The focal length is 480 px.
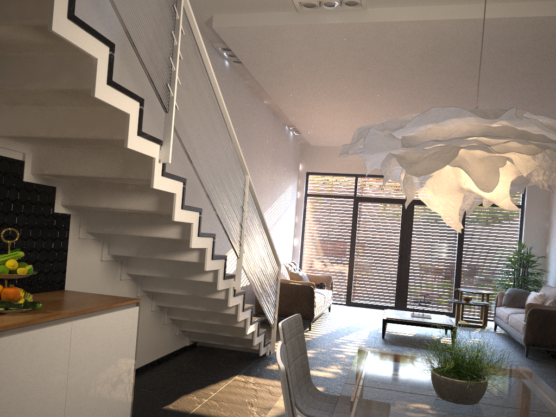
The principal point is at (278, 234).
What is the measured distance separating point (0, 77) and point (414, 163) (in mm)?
1994

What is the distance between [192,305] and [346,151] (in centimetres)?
288

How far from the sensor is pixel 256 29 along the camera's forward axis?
4.79 m

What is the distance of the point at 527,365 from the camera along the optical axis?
6.08 metres

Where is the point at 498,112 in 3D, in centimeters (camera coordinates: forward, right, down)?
(165, 75, -42)

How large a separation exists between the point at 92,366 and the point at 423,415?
1848 millimetres

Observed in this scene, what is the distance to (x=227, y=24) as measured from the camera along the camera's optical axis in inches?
188

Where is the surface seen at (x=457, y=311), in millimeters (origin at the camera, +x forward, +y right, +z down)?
(8900, 3332, 1425)

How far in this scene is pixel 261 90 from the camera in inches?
284

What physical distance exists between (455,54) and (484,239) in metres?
5.91

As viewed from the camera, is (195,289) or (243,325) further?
(243,325)

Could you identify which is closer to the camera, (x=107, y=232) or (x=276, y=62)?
(x=107, y=232)

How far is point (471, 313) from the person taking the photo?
10036 millimetres

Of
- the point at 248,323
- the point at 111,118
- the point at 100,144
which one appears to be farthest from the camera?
the point at 248,323

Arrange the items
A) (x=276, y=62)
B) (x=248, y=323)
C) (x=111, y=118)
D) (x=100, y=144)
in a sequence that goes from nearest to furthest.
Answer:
(x=111, y=118), (x=100, y=144), (x=248, y=323), (x=276, y=62)

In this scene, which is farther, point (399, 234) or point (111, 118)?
point (399, 234)

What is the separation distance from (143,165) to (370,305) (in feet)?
27.5

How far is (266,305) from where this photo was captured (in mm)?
5139

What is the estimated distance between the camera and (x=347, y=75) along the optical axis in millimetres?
5908

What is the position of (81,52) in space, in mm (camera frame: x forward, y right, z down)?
(2222, -910, -844)

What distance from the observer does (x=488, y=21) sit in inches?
168

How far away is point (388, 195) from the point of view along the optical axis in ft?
34.5

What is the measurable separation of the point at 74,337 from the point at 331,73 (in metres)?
4.50
